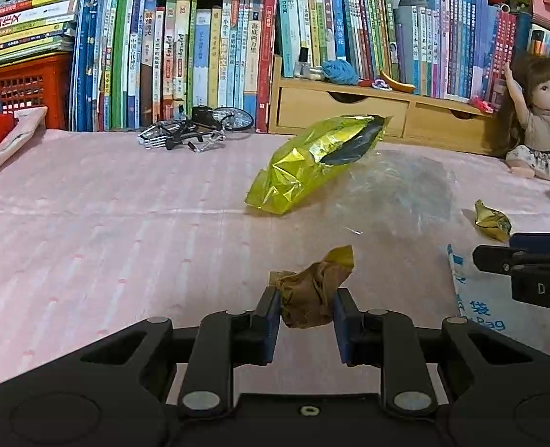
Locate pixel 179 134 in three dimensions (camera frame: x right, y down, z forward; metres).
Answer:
(-0.140, -0.127, 0.500)

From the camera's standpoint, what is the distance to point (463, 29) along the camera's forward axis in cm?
56.5

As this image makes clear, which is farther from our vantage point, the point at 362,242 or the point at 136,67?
the point at 136,67

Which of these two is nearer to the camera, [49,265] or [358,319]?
[358,319]

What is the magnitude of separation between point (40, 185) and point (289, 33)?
467mm

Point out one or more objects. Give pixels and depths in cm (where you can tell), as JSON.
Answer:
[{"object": "crumpled brown wrapper", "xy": [314, 288]}, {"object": "pink bedsheet", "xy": [94, 219], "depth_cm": 30.5}, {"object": "model bicycle", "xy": [196, 129], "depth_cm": 52.6}, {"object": "yellow-green foil bag", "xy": [312, 161], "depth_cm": 30.0}]

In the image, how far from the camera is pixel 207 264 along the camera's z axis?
0.26 metres

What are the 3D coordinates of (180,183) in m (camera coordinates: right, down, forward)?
(-0.104, -0.043, 0.386)

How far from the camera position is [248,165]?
1.467 ft

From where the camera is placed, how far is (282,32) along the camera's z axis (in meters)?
0.57

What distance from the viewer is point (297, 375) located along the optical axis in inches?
7.27

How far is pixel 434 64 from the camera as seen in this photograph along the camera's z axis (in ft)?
1.91

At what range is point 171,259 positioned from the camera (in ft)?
0.87

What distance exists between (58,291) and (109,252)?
5.7cm

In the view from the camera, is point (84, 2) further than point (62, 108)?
No

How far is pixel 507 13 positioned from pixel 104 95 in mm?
808

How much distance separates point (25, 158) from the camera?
1.386 ft

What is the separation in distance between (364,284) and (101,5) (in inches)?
22.68
